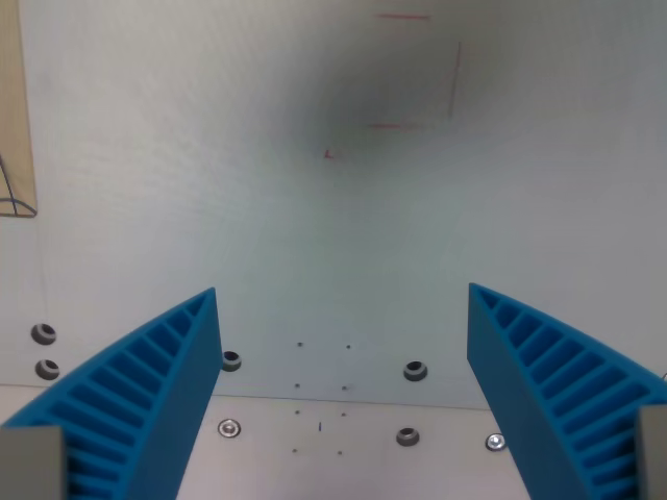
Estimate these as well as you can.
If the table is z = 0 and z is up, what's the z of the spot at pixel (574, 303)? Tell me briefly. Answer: The spot at pixel (574, 303) is 0.0 cm above the table.
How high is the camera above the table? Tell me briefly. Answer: The lens's height over the table is 41.5 cm.
